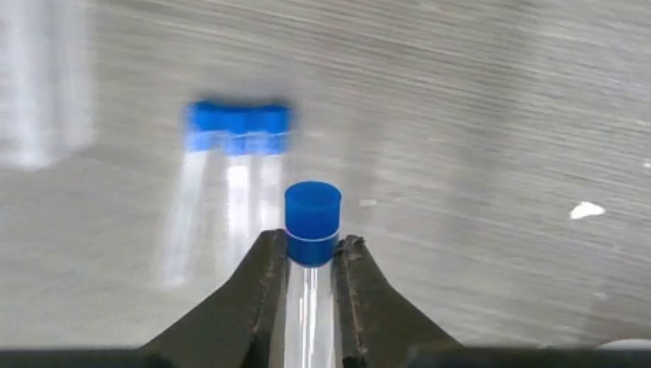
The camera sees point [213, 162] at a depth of 25 centimetres.
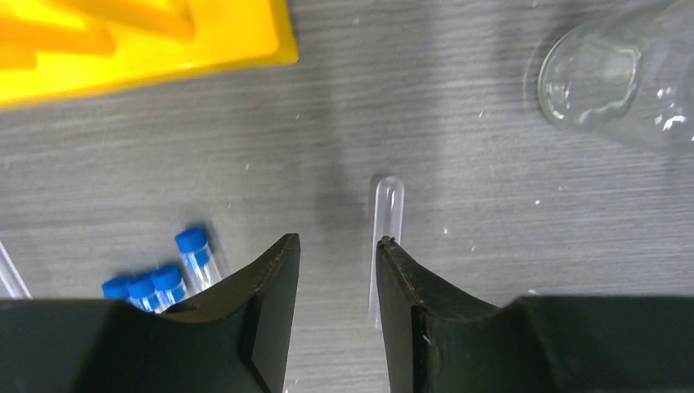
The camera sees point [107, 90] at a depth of 15 centimetres.
